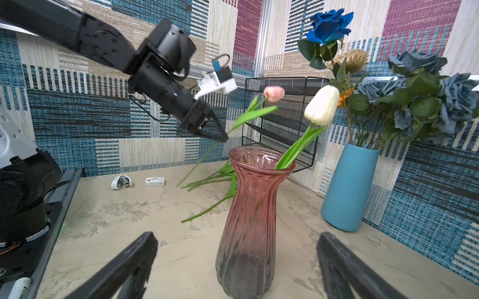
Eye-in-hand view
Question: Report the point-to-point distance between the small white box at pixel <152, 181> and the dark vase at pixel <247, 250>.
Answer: They're about 43.0 cm apart.

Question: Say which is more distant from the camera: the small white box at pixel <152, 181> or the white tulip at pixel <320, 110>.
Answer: The farther one is the small white box.

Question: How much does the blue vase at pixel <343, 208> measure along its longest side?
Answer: Around 21.0 cm long.

